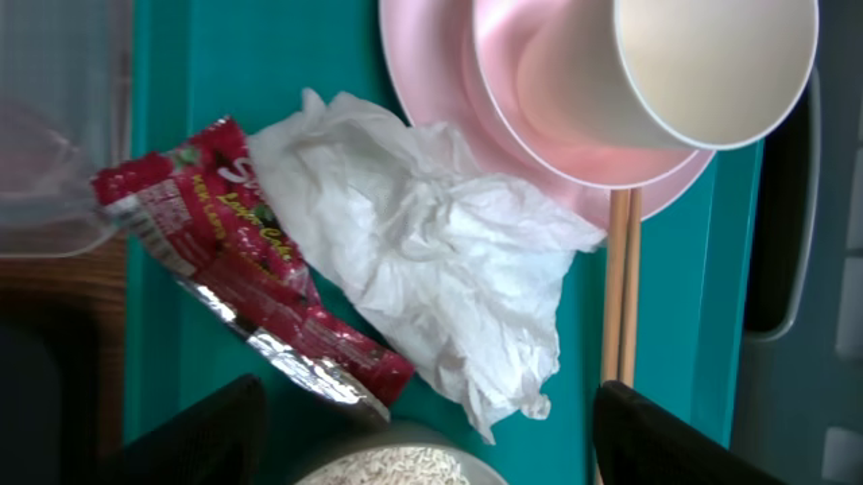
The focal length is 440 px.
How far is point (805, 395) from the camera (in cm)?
22.8
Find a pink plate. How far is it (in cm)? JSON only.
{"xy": [424, 24], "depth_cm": 19.2}
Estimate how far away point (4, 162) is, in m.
0.163
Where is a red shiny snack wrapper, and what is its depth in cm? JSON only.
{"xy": [181, 194], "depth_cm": 15.5}
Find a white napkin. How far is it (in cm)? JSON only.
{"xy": [438, 237], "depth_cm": 16.5}
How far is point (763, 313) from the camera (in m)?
0.246
